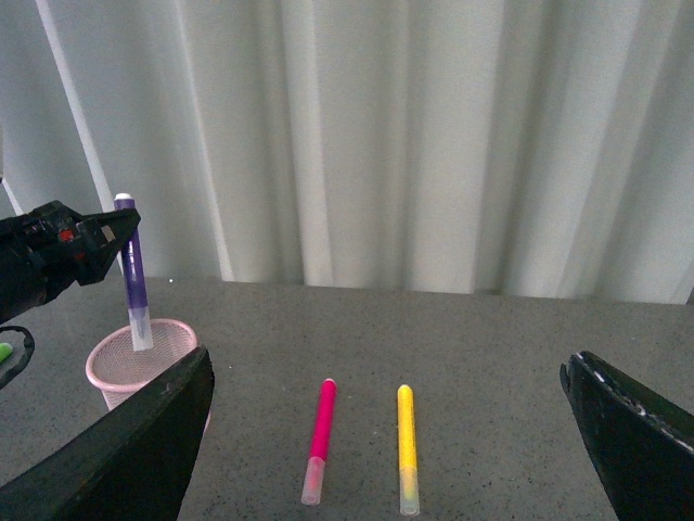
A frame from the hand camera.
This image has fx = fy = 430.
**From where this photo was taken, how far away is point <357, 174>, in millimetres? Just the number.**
577

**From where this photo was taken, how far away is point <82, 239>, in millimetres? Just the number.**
310

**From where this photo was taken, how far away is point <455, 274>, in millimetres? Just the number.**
635

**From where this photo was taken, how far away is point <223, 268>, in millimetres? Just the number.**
674

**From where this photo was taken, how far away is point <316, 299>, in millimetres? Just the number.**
630

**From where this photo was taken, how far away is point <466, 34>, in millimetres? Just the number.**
477

